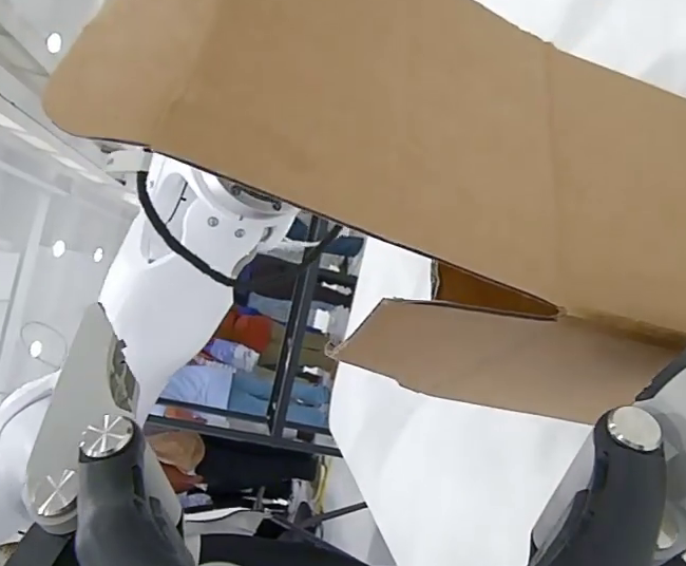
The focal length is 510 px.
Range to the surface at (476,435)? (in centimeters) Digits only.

30.5

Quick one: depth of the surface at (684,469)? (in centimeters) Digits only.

7.3

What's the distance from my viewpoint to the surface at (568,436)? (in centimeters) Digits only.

21.5

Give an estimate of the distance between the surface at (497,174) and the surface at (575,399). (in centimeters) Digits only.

7.8

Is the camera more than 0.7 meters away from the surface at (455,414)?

no

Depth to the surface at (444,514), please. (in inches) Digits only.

12.7

